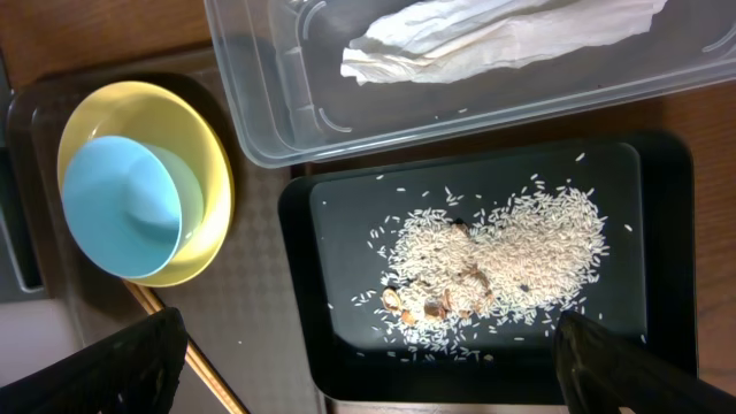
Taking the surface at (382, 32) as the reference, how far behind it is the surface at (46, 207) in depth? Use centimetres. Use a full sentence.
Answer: The range offset of the surface at (46, 207) beyond the surface at (382, 32) is 12.7 centimeters.
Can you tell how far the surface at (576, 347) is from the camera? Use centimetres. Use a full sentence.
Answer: From the lens, the surface at (576, 347) is about 8.5 centimeters away.
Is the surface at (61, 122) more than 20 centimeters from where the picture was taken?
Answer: Yes.
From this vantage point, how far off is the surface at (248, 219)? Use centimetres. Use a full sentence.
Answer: Along the camera's viewing axis, the surface at (248, 219) is 33.6 centimeters out.
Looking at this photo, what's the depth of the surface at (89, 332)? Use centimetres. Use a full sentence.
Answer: From where the picture was taken, the surface at (89, 332) is about 40.6 centimeters away.
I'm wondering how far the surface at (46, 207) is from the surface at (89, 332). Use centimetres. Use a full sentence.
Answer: The surface at (89, 332) and the surface at (46, 207) sit about 14.3 centimeters from each other.
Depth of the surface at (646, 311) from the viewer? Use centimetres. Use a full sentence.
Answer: The surface at (646, 311) has a depth from the camera of 27.5 centimeters.
